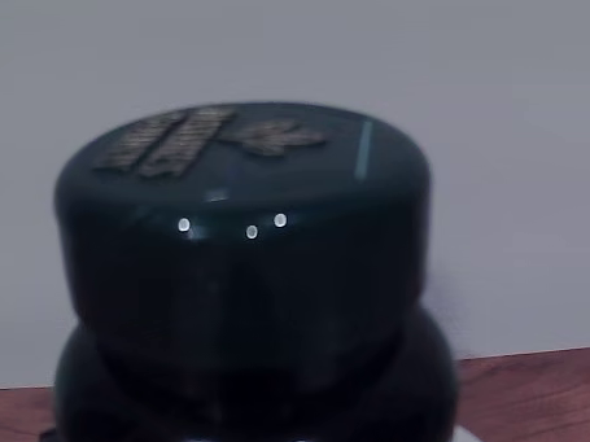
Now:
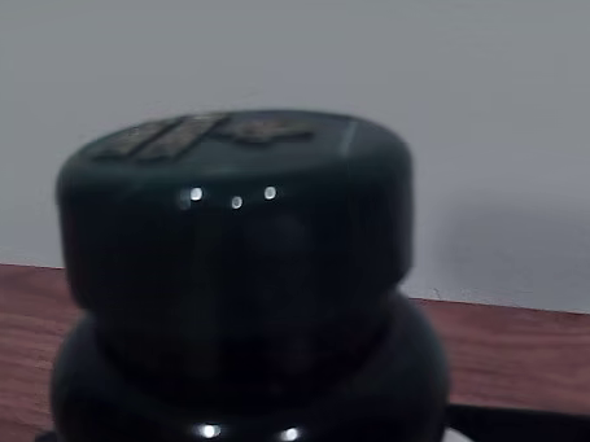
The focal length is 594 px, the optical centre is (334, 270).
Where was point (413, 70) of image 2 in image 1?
out of view
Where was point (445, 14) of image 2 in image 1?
out of view
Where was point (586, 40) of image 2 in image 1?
out of view
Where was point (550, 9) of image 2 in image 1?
out of view
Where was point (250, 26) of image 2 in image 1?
out of view
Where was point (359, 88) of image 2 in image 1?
out of view
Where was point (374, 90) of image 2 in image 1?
out of view
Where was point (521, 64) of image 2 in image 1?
out of view
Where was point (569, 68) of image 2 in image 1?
out of view
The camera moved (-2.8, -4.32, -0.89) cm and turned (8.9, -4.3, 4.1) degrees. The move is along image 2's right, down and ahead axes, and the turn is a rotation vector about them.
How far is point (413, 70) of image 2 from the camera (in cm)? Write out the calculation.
Match in image 1: out of view, so can't triangulate
Depth by eye ≈ 37.0 cm
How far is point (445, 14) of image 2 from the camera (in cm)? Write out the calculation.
Match in image 1: out of view, so can't triangulate
Depth by eye ≈ 34.6 cm
